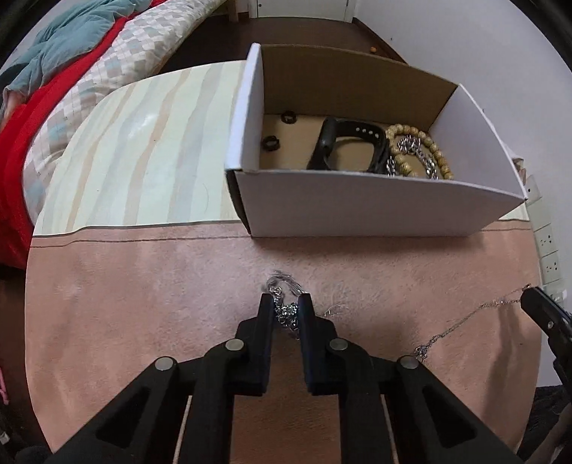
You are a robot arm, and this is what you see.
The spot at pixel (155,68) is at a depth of 329 millimetres.
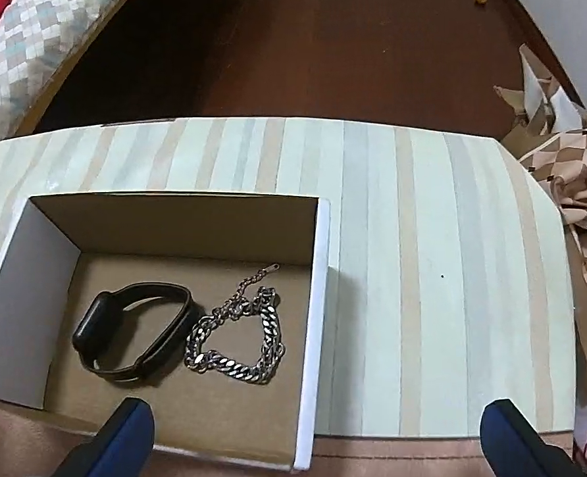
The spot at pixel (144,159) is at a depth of 300 millimetres.
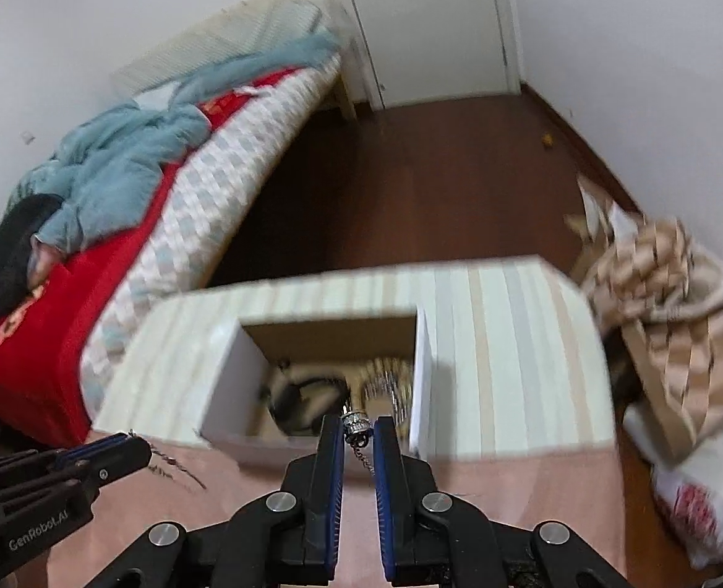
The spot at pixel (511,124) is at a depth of 1677 millimetres.
